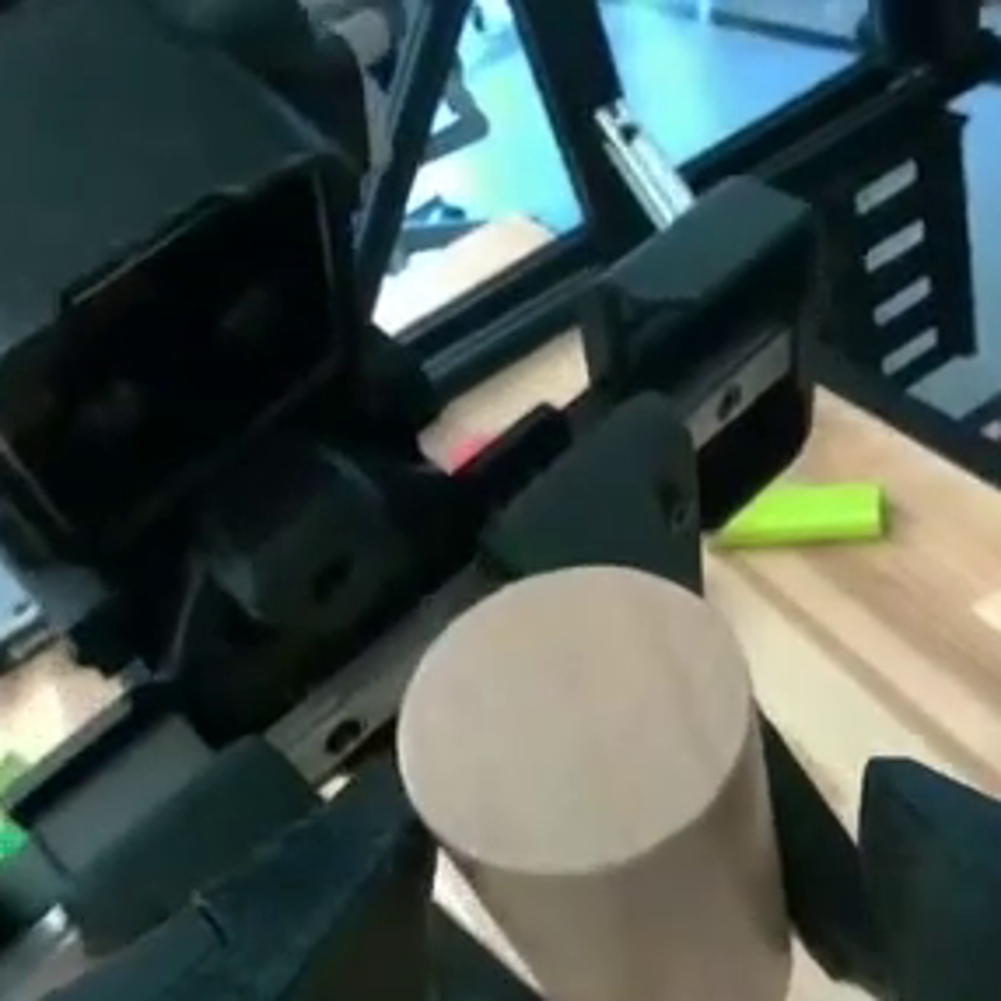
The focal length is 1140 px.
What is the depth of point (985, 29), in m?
0.699
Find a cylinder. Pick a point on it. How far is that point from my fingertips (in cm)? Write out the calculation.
Where the fingertips would meet: pixel (648, 818), depth ≈ 11.0 cm
Cylinder: pixel (600, 820), depth ≈ 8.8 cm
Forward = object depth − fingertip depth = 8.8 − 11.0 = -2.2 cm
Right of the fingertips ≈ -0.6 cm
Down from the fingertips ≈ -0.4 cm
Total distance = √(forward² + right² + down²) = √((-2.2)² + (-0.6)² + (-0.4)²) = 2.3 cm
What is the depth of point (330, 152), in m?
0.119
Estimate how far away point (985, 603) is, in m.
0.429
